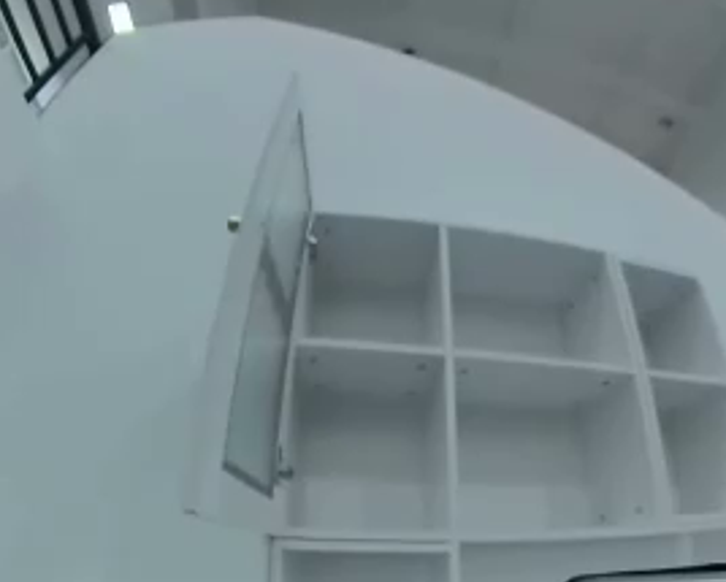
Distance of the door at (261,309) from the lens?
A. 97.9cm
B. 49.9cm
Answer:
B.
Please tell me the depth of the spot at (109,426) as seen from the camera.
A. 81.8cm
B. 154.8cm
Answer:
A.
What's the range from the camera to the spot at (429,226)?
A. 89.3cm
B. 140.2cm
Answer:
A.
I'd like the distance from the camera to the spot at (353,388).
A. 38.5cm
B. 84.7cm
Answer:
B.
